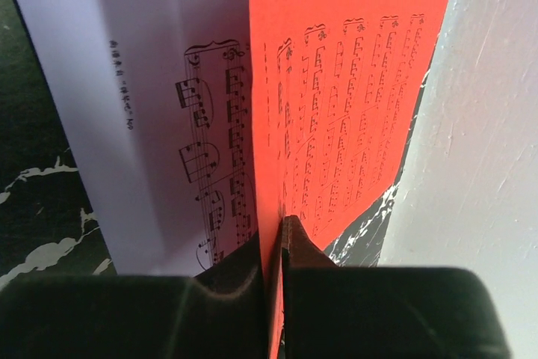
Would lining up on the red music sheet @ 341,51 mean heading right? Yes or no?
Yes
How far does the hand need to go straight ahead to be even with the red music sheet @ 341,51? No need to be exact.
3 inches
